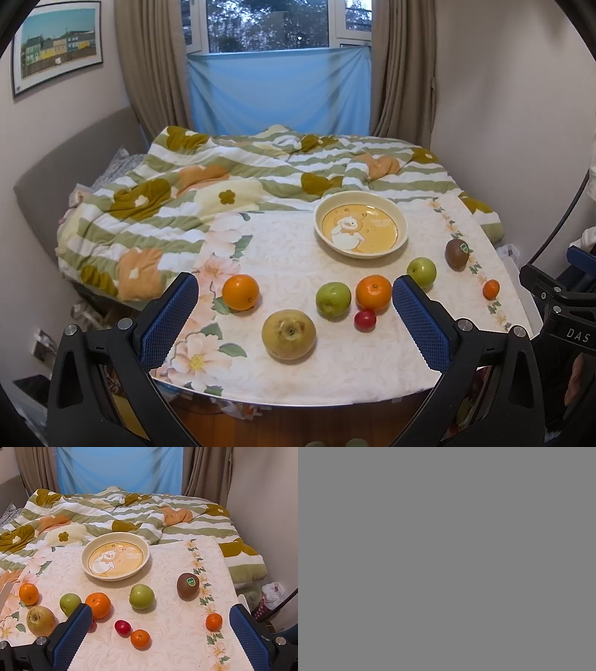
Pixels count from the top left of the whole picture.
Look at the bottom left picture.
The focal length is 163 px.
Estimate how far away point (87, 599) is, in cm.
31.7
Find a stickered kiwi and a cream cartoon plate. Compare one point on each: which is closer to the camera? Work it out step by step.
Stickered kiwi: at (188, 585), depth ≈ 36.2 cm
Cream cartoon plate: at (85, 560), depth ≈ 43.6 cm
Comparison: 36.2 < 43.6
Answer: stickered kiwi
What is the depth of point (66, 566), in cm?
43.8
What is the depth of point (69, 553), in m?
0.48
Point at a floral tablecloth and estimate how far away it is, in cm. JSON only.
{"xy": [173, 656], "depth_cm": 27.2}
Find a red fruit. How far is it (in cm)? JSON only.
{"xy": [122, 628], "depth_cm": 29.3}
